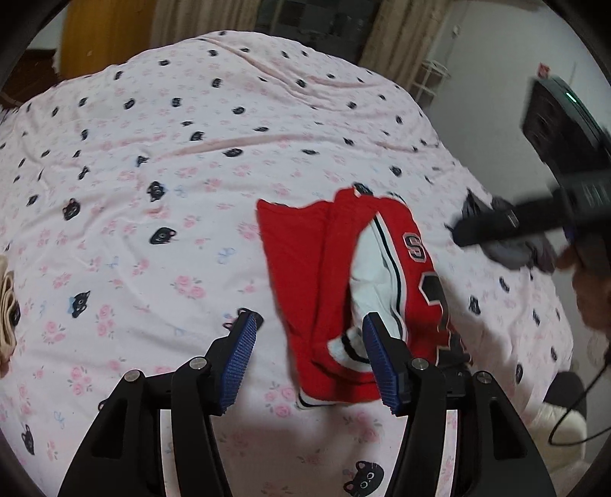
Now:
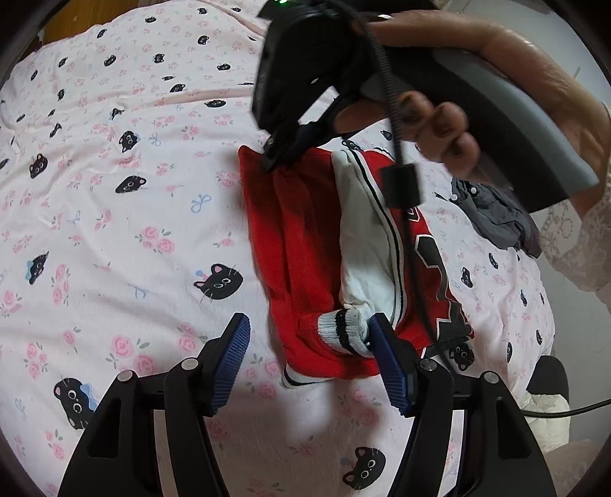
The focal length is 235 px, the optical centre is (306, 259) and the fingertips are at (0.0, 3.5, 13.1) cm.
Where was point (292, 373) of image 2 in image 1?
[305, 397]
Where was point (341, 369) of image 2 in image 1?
[348, 393]
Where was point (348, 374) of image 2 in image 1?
[354, 398]
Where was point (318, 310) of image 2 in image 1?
[329, 338]
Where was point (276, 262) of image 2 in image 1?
[293, 303]
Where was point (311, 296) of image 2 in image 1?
[324, 329]
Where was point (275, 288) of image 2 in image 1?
[293, 324]
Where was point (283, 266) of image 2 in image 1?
[300, 306]
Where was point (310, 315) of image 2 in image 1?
[323, 342]
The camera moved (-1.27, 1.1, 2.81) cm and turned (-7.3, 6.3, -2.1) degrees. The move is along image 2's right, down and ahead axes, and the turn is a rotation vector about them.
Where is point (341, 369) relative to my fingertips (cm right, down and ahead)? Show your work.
Match in image 1: (348, 393)
Lens distortion: too large to triangulate
Depth ≈ 12.0 cm
Right of the camera ≈ 1.9 cm
Down from the camera ≈ 6.2 cm
From the fingertips = (right, down, depth) − fingertips = (1.9, 6.2, 12.0) − (0.0, 3.5, 13.1) = (1.9, 2.7, -1.1) cm
Would closing now pinch that exact spot? no
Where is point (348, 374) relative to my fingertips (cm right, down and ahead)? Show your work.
Match in image 1: (354, 398)
Lens distortion: too large to triangulate
Depth ≈ 12.1 cm
Right of the camera ≈ 2.4 cm
Down from the camera ≈ 6.6 cm
From the fingertips = (right, down, depth) − fingertips = (2.4, 6.6, 12.1) − (0.0, 3.5, 13.1) = (2.4, 3.1, -1.0) cm
Would closing now pinch that exact spot? no
